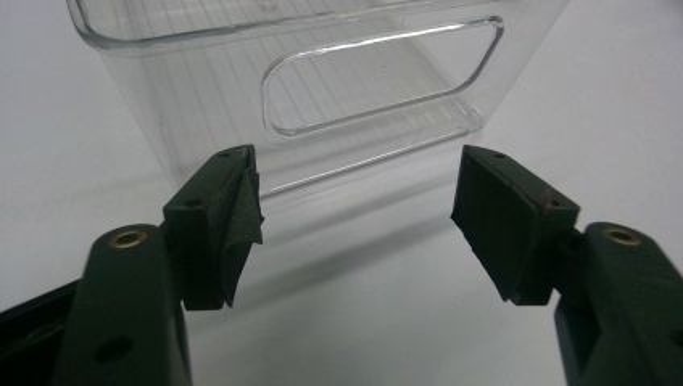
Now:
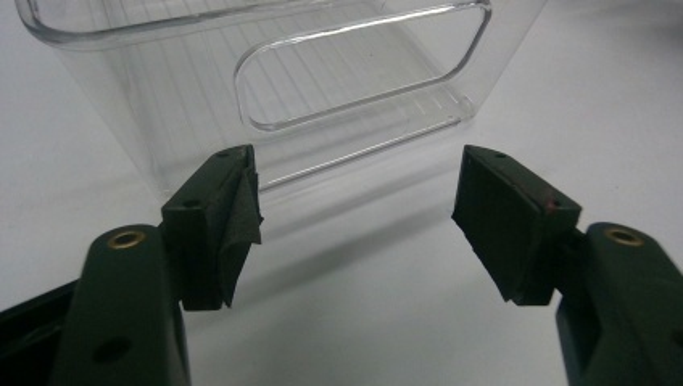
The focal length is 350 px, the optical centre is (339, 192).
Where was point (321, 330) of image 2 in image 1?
[329, 329]
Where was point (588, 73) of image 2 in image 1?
[596, 90]
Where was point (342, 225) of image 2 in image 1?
[352, 229]
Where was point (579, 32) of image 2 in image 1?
[587, 50]
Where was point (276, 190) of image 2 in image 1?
[290, 194]
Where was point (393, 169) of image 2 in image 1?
[403, 177]
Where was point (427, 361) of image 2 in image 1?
[432, 363]
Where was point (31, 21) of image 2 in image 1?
[84, 28]
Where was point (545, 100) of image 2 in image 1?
[553, 115]
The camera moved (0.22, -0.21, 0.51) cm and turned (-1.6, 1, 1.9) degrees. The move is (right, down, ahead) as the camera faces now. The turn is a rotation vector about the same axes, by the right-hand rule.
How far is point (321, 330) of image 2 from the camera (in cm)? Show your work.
Match in image 1: (329, 329)
Lens distortion: small
With the camera's turn undone = (329, 329) rotated by (1.6, -1, -1.9) degrees = (327, 318)
Disparity in y = 318 - 330 = -12 px
Pixels from centre = 318 - 192 = 126 px
Depth = (focal length * move down - pixels from centre * move ahead) / disparity = (350 * (-0.21) - 126 * 0.51) / (-12) = (-73.5 - 64.26) / (-12) = -137.76 / (-12) = 11.5 cm
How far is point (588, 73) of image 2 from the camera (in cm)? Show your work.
Match in image 1: (596, 90)
Lens distortion: small
With the camera's turn undone = (596, 90) rotated by (1.6, -1, -1.9) degrees = (585, 72)
Disparity in x = 585 - 588 = -3 px, too small to triangulate
Depth: about 21.0 cm
